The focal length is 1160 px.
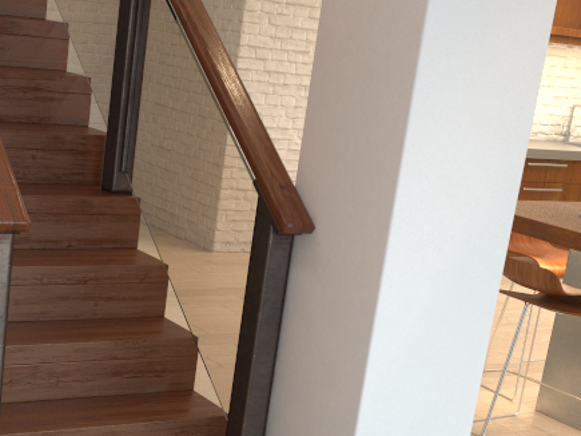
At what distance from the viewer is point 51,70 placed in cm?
475

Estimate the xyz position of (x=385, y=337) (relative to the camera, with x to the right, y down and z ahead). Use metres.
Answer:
(0.26, 0.33, 3.24)

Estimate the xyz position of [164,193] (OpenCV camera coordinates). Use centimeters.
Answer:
(-43, -8, 402)

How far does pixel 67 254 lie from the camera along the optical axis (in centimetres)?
403

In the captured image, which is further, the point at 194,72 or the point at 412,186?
the point at 194,72

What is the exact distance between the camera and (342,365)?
130 inches

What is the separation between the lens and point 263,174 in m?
3.47

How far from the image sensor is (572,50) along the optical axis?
964 centimetres

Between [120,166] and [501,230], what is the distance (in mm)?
1489

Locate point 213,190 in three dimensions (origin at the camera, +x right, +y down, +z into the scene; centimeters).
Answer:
(-25, -9, 377)

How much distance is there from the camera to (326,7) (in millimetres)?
3411

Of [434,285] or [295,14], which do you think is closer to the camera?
[434,285]

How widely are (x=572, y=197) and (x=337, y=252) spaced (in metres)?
6.10

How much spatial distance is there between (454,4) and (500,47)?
0.68 feet

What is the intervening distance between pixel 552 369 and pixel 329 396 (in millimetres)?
2347

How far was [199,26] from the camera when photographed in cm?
383

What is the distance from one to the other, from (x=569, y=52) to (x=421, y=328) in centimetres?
675

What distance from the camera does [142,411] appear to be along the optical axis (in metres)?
3.66

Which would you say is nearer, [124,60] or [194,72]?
[194,72]

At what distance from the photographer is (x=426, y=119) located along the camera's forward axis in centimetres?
316

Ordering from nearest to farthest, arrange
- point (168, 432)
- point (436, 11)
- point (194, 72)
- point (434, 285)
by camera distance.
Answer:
1. point (436, 11)
2. point (434, 285)
3. point (168, 432)
4. point (194, 72)

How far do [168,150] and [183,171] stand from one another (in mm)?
124

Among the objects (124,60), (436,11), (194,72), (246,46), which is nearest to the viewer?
(436,11)
